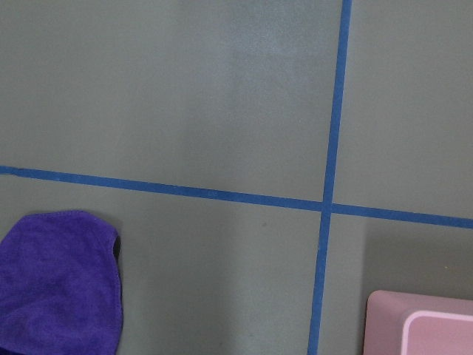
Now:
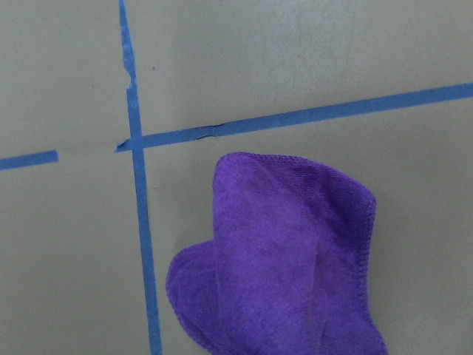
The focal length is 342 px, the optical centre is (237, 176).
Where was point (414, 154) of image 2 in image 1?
[135, 222]
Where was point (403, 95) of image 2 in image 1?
[140, 182]
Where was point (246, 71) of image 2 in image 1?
[48, 137]
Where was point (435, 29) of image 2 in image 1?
[170, 145]
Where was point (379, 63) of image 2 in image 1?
[132, 157]
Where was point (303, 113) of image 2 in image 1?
[77, 176]
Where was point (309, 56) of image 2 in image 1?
[91, 139]
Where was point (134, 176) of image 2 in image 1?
out of view
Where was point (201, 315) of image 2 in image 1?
out of view
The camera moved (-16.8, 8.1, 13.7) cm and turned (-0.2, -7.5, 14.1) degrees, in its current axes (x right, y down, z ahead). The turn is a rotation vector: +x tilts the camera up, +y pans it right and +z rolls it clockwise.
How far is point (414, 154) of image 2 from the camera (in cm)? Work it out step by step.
Same point in image 1: (135, 222)
Lens distortion: small
Without the rotation = (135, 222) rotated by (0.2, 7.5, -14.1) degrees = (195, 237)
Parallax in x = 195 - 414 = -219 px
Pixels from centre = 195 - 237 = -42 px
Depth = (focal length · move right - pixels from centre · move ahead) / parallax = (342 · (-16.8) - (-42) · 13.7) / (-219) = (-5745.6 - (-575.4)) / (-219) = -5170.2 / (-219) = 23.6 cm
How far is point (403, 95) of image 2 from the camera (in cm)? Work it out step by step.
Same point in image 1: (140, 182)
Lens distortion: small
Without the rotation = (140, 182) rotated by (0.2, 7.5, -14.1) degrees = (191, 198)
Parallax in x = 191 - 403 = -212 px
Pixels from centre = 191 - 237 = -46 px
Depth = (focal length · move right - pixels from centre · move ahead) / parallax = (342 · (-16.8) - (-46) · 13.7) / (-212) = (-5745.6 - (-630.2)) / (-212) = -5115.4 / (-212) = 24.1 cm
